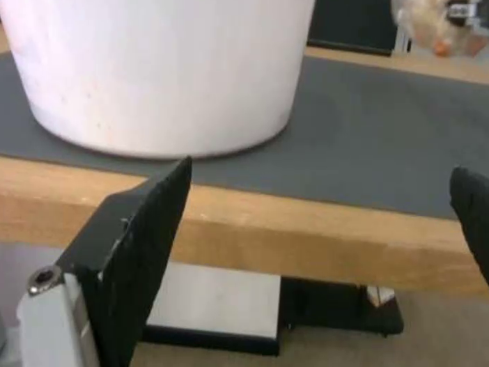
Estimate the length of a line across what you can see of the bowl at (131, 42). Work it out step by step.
Physical size ~ 18.9 cm
Endpoints: (8, 42), (306, 42)
Apparent size = 306 - 8 = 298 px
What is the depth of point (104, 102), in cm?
19.4
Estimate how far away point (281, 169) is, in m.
0.23
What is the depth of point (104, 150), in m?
0.21
